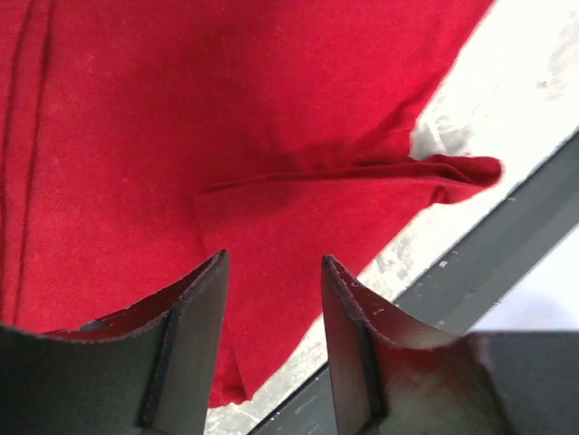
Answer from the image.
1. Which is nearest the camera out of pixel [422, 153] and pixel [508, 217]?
Pixel [422, 153].
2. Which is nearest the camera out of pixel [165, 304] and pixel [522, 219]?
Pixel [165, 304].
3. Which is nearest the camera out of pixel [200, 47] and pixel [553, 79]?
Pixel [200, 47].
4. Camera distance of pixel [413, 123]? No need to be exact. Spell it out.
Twenty centimetres.
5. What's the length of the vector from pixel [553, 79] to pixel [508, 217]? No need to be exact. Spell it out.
Eleven centimetres.
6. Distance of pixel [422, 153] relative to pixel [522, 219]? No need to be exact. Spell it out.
Fifteen centimetres.
